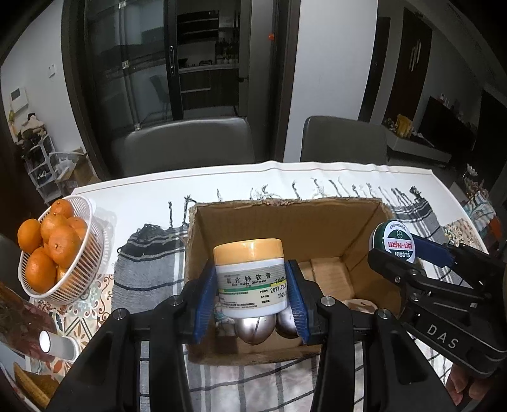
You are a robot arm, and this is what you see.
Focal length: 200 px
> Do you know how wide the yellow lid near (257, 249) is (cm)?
1 cm
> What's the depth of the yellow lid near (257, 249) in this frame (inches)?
4 in
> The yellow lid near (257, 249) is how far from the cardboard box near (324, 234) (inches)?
7 in
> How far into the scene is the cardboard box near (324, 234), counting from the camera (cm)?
25 cm
